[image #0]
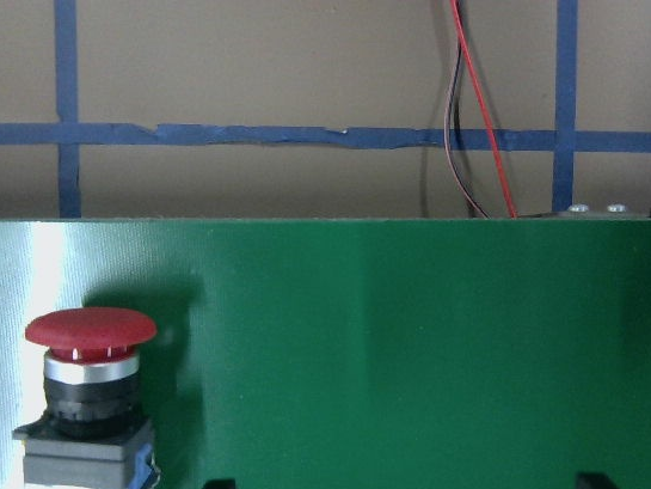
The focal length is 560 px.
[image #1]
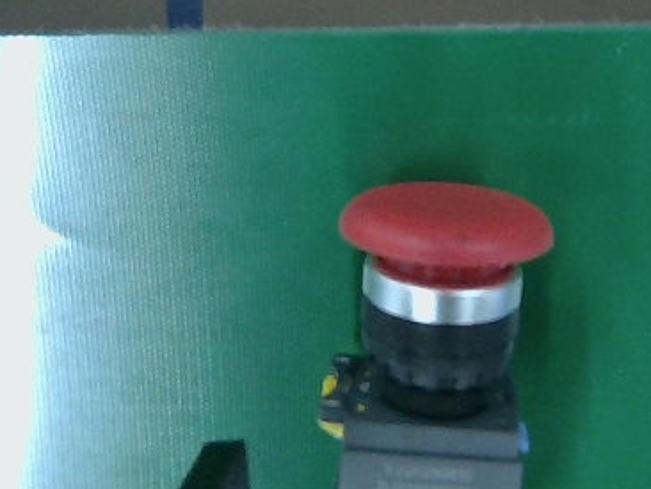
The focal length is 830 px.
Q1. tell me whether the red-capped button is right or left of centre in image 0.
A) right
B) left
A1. B

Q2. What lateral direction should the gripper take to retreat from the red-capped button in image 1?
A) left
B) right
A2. B

